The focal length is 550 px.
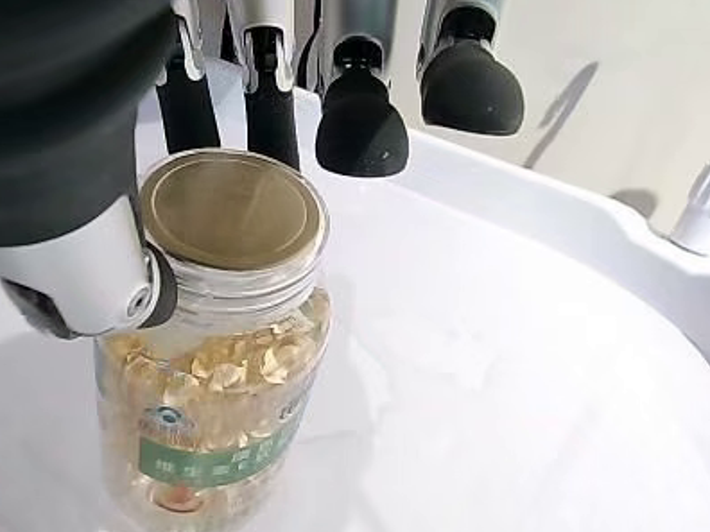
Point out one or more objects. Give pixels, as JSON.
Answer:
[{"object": "gold lid", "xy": [232, 215]}]

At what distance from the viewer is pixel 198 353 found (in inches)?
3.73

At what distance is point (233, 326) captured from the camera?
0.312 feet

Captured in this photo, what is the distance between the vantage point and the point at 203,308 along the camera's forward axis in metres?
0.091

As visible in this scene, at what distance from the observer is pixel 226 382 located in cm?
9.8
